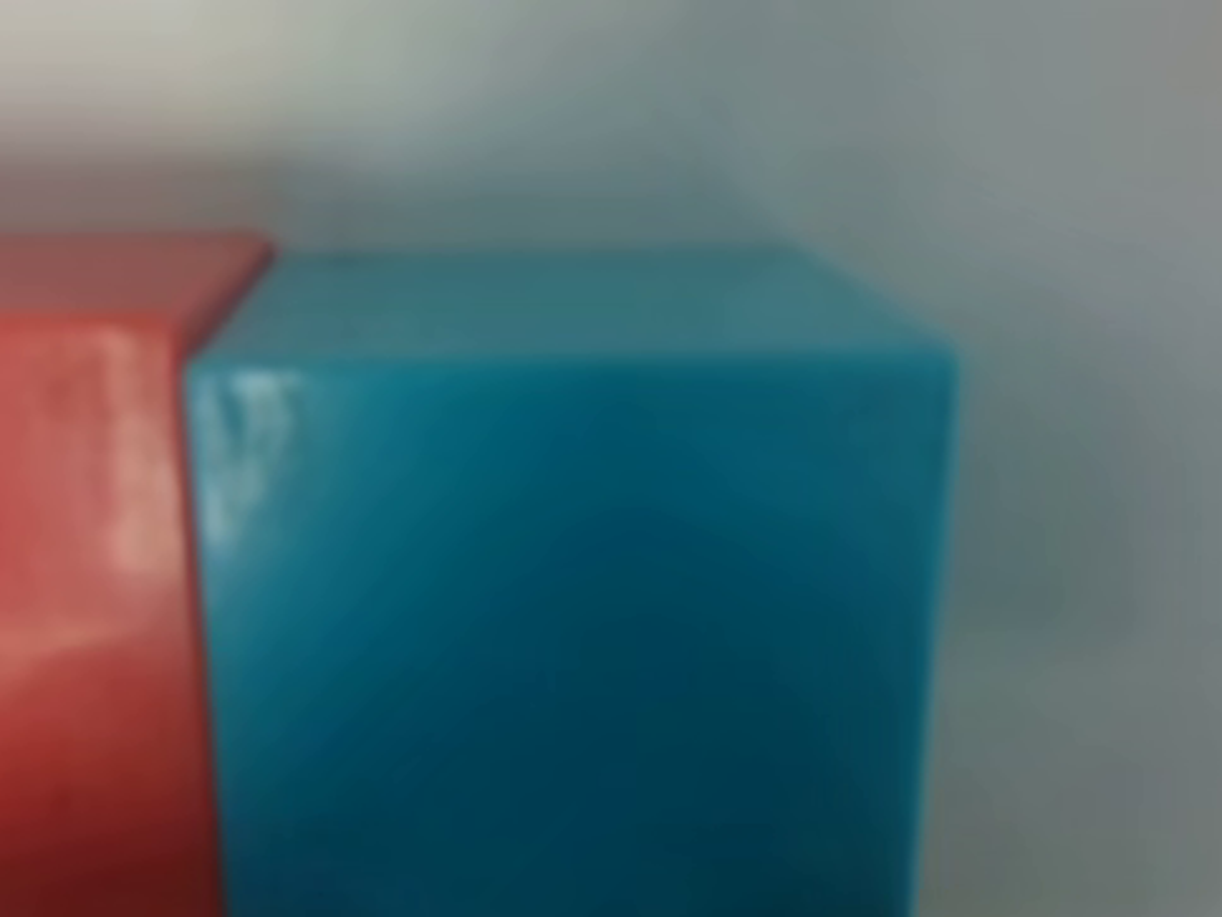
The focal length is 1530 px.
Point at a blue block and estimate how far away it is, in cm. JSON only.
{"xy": [574, 632], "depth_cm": 8.3}
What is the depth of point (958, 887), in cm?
13.6
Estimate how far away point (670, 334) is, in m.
0.084
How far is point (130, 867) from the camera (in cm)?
8.9
